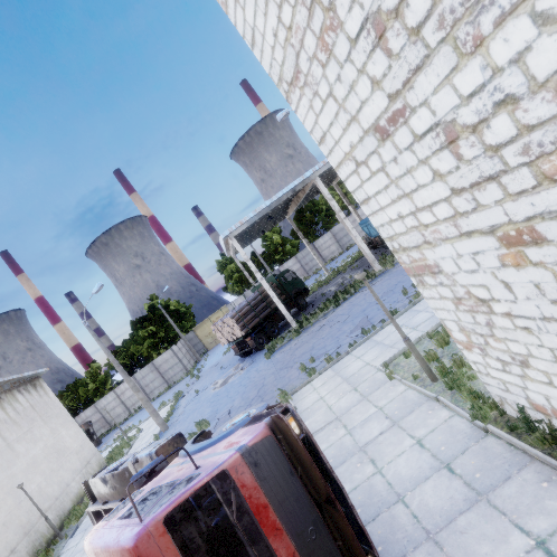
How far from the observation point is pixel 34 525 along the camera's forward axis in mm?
15698

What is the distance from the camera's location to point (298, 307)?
29.9 meters

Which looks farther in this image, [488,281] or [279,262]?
[279,262]

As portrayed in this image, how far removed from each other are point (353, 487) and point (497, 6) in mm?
7786

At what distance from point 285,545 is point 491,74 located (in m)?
5.36

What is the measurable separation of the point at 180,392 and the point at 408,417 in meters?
26.4

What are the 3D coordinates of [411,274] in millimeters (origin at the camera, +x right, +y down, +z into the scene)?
(2344, -39, 6631)

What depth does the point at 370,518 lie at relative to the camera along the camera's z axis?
6370mm

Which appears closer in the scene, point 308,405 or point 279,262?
point 308,405

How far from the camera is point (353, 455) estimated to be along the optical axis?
8325 millimetres

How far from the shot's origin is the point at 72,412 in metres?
40.5

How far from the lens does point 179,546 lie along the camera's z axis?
215 inches

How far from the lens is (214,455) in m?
4.86

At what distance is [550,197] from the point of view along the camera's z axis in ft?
11.0

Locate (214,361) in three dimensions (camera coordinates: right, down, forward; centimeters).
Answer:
(-684, 885, 3664)

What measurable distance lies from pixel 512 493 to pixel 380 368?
600 centimetres

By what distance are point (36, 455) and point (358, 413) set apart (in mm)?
19070

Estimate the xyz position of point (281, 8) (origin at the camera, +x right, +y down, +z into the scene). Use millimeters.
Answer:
(11, -3568, 5024)

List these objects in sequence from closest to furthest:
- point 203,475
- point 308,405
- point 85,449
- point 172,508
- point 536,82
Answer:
point 536,82 < point 172,508 < point 203,475 < point 308,405 < point 85,449

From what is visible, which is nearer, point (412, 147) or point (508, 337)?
point (412, 147)

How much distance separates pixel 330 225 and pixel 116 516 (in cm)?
5042

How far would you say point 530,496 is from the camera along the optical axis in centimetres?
515

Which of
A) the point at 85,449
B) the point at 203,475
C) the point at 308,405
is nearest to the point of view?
the point at 203,475
